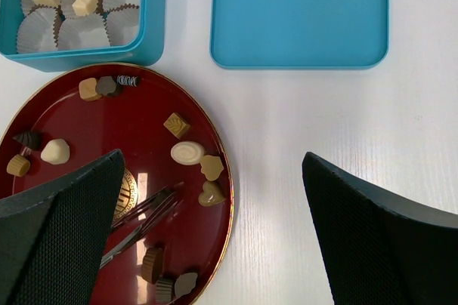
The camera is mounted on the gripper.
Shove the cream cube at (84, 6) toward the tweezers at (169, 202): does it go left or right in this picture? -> Right.
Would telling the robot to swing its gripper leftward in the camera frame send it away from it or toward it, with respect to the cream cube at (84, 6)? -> Toward it.
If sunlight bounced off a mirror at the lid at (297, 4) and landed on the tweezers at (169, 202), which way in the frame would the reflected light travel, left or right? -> Left.
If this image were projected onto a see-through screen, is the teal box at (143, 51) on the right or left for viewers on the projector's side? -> Left.
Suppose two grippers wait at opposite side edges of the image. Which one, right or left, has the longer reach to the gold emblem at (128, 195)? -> Right.
